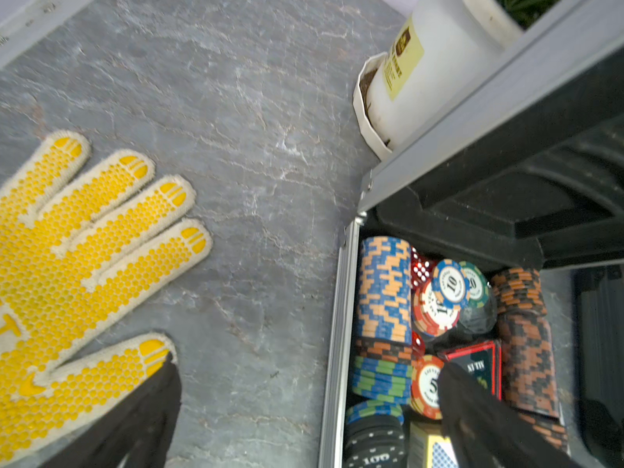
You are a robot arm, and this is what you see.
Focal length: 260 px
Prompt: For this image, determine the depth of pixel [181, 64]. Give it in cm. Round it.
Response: 24 centimeters

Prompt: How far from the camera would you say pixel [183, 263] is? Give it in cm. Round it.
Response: 18 centimeters

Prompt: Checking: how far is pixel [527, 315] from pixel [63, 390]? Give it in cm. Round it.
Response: 34 centimeters

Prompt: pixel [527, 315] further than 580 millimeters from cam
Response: no

